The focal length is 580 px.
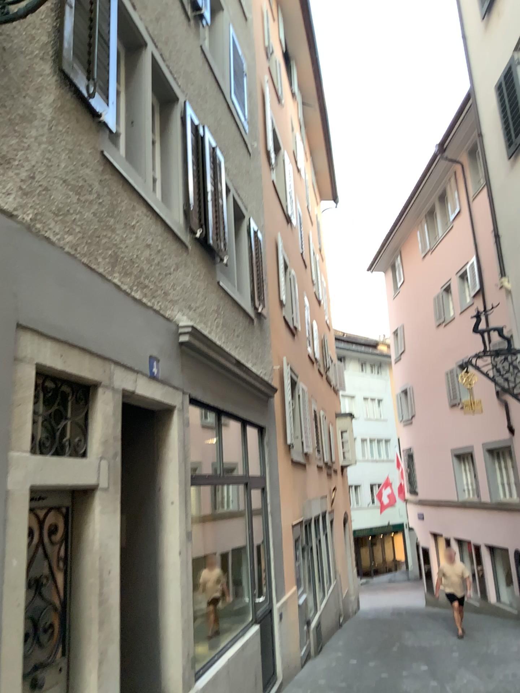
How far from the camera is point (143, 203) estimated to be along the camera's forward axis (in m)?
4.32

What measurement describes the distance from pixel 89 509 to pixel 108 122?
239 centimetres

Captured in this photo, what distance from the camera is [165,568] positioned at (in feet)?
14.2

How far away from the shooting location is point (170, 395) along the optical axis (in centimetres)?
435

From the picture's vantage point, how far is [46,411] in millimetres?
3037

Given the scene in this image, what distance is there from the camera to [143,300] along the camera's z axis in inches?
161

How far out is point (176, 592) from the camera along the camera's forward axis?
433cm

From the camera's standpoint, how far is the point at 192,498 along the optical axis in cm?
462

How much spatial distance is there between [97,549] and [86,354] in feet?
3.57

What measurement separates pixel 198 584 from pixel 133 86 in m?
3.96

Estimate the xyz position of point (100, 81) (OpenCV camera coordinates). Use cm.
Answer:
(-100, -164, 360)

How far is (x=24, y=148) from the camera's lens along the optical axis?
2.86 m

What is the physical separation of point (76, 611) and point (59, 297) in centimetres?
167

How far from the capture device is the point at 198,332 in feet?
16.1

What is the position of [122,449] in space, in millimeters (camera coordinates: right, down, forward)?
(-1065, 802, 4426)

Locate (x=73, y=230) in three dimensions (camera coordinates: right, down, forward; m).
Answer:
(-1.06, -0.65, 3.27)

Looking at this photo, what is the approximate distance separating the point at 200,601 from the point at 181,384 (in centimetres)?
171
